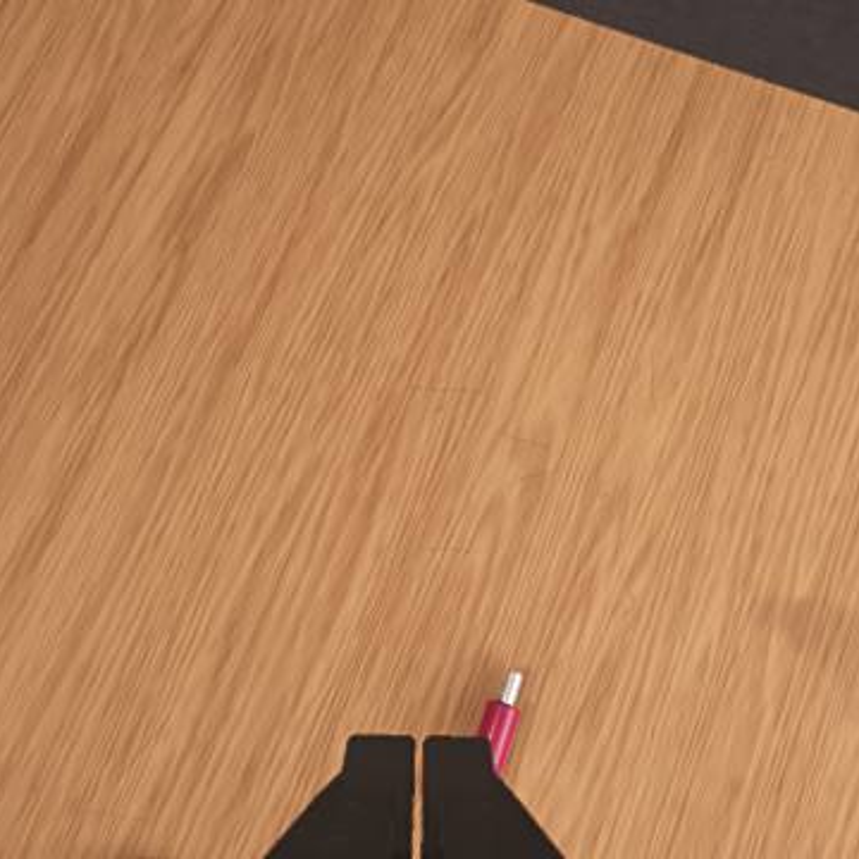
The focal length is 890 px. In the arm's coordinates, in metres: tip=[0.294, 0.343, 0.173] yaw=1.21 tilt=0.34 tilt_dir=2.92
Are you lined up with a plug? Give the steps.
Plug: at (502, 719)
Where the gripper would land: (447, 693)
Error right in the picture ≈ 0.017 m
Error up in the picture ≈ -0.006 m
Picture right, in the arm's axes = (cos(yaw), sin(yaw)) = (cos(1.21), sin(1.21)) = (0.353, 0.936)
Picture up, in the arm's axes = (-sin(yaw), cos(yaw)) = (-0.936, 0.353)
Move = error right × picture right + error up × picture up = 0.017 × (0.353, 0.936) + (-0.006) × (-0.936, 0.353) = (0.012, 0.014) m
Target = tip + move = (0.294, 0.343) + (0.012, 0.014) = (0.306, 0.357) m
Length of the move = √(0.012² + 0.014²) = 0.018 m
Lined up (within 0.02 m)? 0.018 < 0.02, so yes
